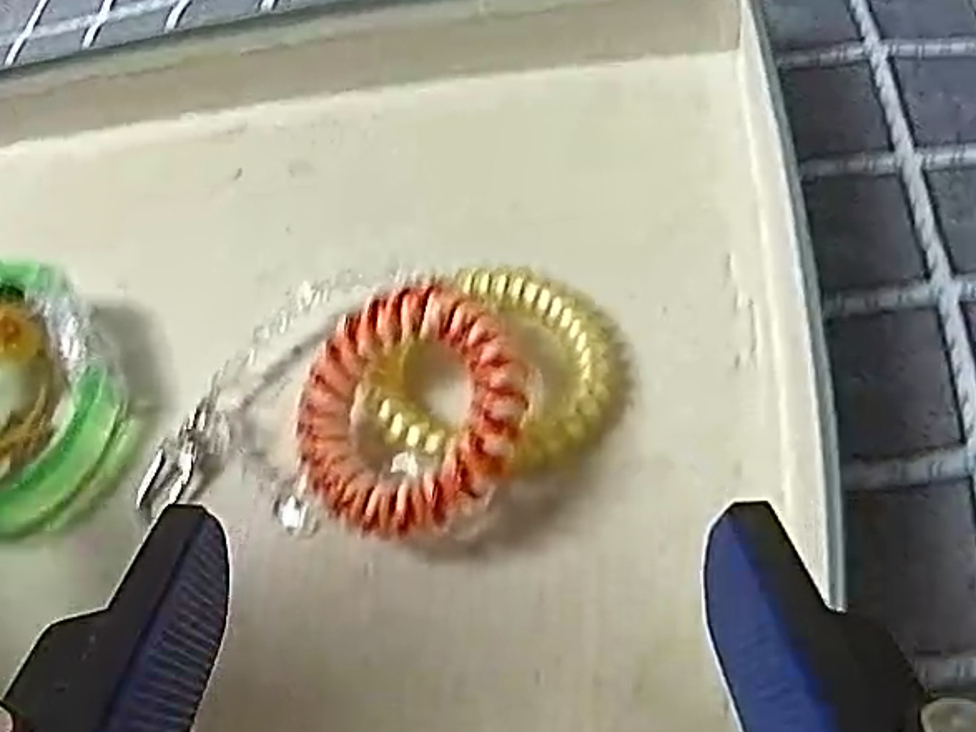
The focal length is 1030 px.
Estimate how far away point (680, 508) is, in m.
0.20
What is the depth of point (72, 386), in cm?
24.0
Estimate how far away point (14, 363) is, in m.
0.25
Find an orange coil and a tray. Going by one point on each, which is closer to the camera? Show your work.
Orange coil: at (383, 503), depth ≈ 19.6 cm
Tray: at (586, 128), depth ≈ 27.4 cm
Compare the depths: 19.6 < 27.4
Closer to the camera: orange coil
